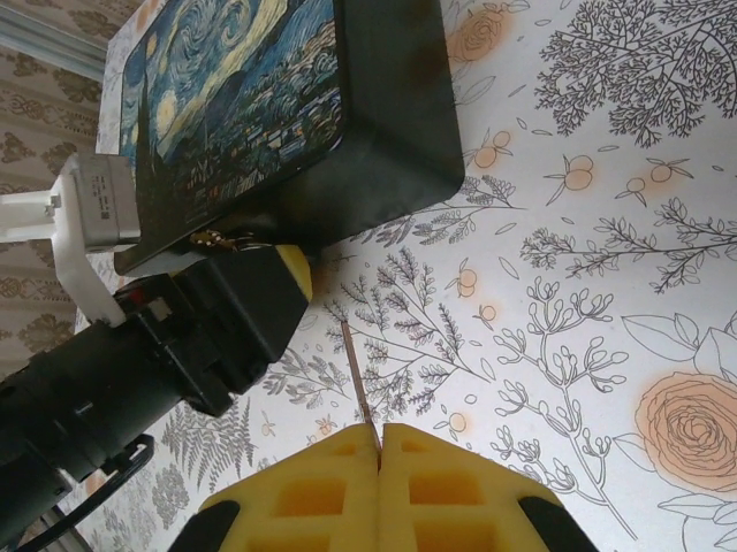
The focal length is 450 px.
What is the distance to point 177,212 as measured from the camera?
25.1 cm

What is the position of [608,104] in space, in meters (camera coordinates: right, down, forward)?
(0.098, -0.071, 0.184)

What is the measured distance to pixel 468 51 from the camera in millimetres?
234

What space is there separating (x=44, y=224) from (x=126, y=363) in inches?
3.15

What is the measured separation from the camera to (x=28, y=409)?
17.5 cm

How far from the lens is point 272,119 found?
196mm

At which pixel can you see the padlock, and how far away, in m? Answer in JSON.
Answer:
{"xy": [219, 239], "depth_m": 0.243}

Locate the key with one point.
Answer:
[354,374]

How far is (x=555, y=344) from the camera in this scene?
0.189 meters

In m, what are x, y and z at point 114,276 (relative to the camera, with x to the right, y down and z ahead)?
(-0.329, 0.001, 0.571)

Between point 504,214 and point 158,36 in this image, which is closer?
point 504,214

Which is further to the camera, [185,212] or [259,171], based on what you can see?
[185,212]

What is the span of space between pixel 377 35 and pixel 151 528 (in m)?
0.471

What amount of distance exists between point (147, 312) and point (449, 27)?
21.3 cm

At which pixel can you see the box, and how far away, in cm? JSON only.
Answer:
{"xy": [253, 92], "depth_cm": 21.0}

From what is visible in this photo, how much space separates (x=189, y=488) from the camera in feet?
1.263

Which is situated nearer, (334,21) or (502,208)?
(334,21)

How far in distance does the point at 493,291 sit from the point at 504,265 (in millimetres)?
13

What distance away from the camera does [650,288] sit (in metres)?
0.167

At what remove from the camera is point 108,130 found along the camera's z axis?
2.145 feet
